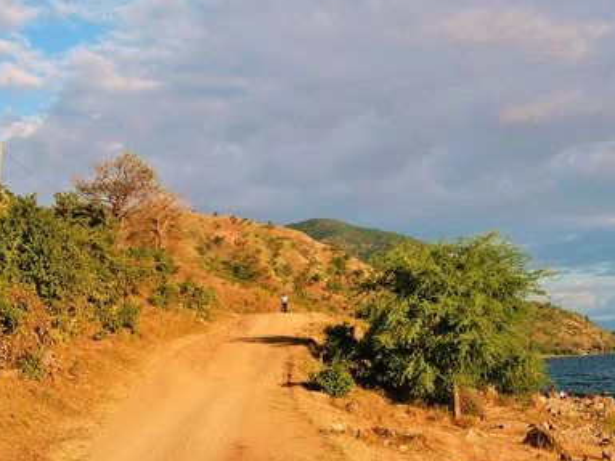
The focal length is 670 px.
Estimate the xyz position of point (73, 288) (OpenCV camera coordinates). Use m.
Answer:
(-9.35, 2.31, 25.96)

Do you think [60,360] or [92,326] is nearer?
[60,360]

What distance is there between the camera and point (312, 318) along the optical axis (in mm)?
48927

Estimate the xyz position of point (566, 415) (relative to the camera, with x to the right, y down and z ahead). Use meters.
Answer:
(13.65, 9.81, 36.10)

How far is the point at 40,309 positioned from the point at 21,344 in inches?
76.5

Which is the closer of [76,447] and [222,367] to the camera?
[76,447]

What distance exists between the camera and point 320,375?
87.5 ft

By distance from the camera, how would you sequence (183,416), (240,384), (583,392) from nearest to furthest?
(183,416) → (240,384) → (583,392)

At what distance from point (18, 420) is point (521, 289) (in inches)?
846

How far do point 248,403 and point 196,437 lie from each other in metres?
5.02

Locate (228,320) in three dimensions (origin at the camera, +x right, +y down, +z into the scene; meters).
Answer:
(-5.49, 6.27, 45.99)

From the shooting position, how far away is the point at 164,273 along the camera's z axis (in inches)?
1765

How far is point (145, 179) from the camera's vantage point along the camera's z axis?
186 feet

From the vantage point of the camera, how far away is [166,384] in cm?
2560

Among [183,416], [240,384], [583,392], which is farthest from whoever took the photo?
[583,392]

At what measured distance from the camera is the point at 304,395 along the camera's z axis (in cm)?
2513

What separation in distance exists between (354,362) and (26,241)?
15.1m

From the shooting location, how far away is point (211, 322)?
4337 cm

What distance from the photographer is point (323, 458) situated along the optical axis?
1685 cm

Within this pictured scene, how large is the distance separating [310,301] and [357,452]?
56311 mm

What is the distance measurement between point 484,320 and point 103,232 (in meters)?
20.1

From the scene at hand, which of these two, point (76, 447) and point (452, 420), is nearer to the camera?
point (76, 447)

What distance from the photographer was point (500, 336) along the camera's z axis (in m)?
28.3
